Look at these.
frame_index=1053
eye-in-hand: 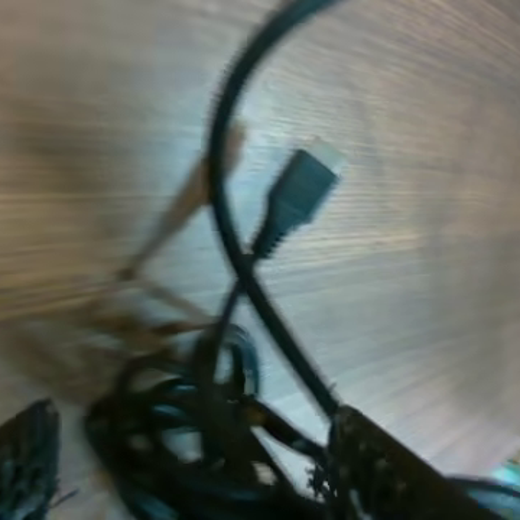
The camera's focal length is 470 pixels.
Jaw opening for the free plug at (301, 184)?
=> 2.0 centimetres
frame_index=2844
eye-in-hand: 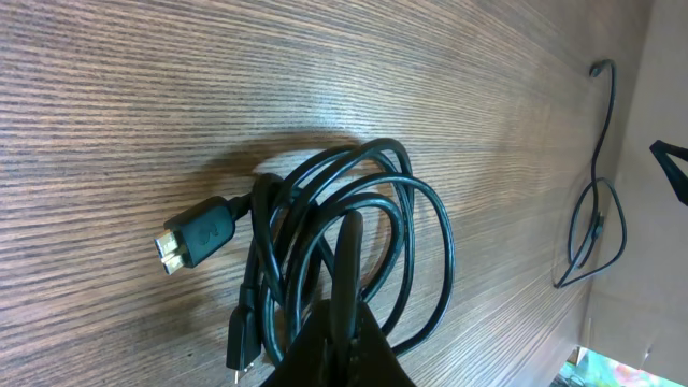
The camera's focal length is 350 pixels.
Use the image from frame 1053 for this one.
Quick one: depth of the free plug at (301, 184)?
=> 17.6 centimetres
